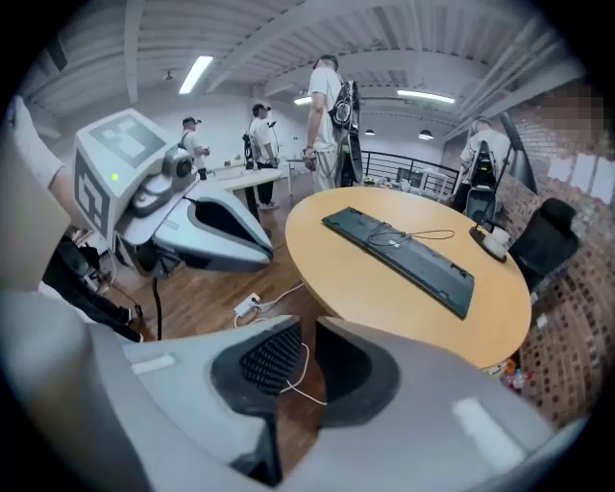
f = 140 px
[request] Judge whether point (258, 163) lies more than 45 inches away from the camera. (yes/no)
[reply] yes
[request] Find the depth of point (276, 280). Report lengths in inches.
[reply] 49.0 inches
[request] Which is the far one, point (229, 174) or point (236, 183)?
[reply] point (229, 174)
